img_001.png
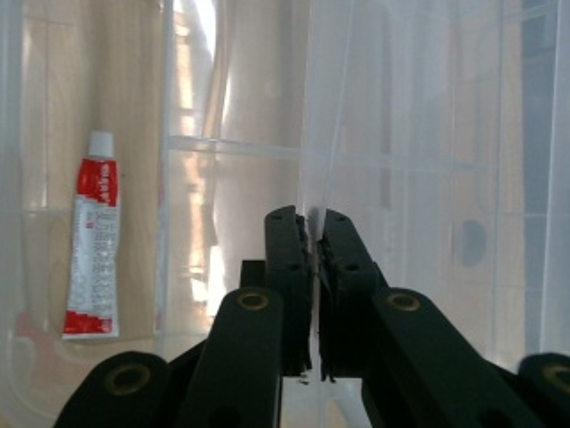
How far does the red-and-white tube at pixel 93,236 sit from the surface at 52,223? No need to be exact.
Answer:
0.03m
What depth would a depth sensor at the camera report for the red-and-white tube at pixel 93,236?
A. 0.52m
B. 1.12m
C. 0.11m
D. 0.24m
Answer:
D
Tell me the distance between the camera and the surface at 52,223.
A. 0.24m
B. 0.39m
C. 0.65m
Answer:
A
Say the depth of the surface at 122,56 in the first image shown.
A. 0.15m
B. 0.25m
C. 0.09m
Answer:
B
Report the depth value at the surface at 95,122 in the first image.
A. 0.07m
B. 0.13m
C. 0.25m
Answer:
C
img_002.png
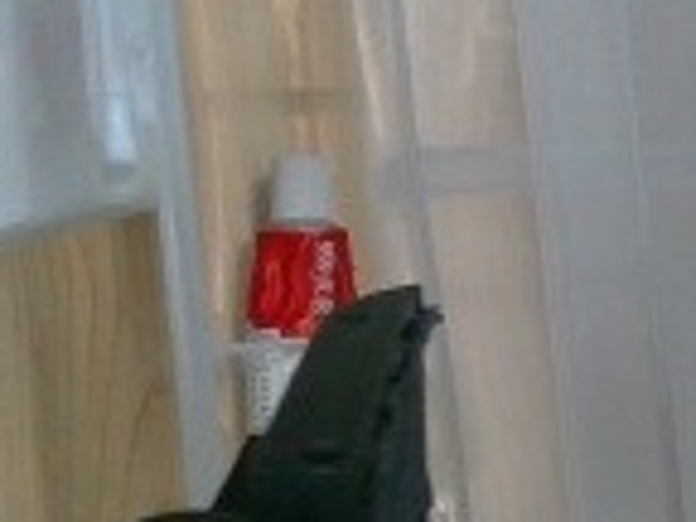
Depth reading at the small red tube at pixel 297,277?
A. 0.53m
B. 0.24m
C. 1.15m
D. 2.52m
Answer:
B
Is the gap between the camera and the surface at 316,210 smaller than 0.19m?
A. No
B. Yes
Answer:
A
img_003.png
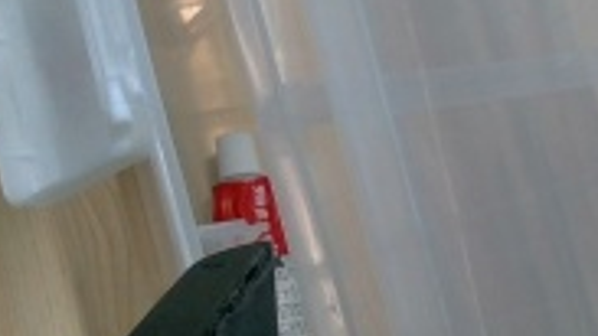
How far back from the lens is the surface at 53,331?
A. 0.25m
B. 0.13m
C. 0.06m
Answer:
A
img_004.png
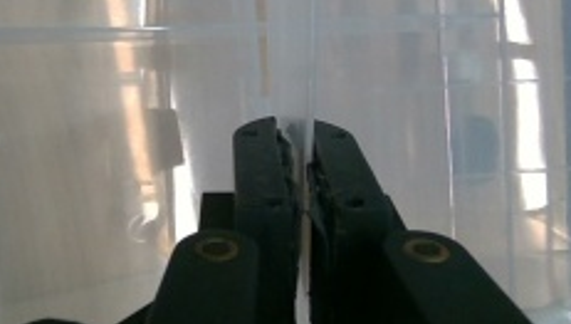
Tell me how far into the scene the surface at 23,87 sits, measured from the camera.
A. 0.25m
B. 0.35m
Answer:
A
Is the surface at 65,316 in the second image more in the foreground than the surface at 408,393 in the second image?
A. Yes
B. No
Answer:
B
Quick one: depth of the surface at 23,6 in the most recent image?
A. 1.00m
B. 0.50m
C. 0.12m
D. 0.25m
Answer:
D
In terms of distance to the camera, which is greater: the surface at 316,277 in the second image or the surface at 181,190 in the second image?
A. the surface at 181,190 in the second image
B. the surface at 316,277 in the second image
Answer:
B
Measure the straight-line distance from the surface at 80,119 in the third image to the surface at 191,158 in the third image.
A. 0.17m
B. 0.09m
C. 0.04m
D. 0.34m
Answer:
B
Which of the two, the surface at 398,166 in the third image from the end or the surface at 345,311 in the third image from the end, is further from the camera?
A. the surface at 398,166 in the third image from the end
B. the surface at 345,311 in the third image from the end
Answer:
A
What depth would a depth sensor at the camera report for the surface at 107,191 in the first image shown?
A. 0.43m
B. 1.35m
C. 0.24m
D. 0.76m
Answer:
C
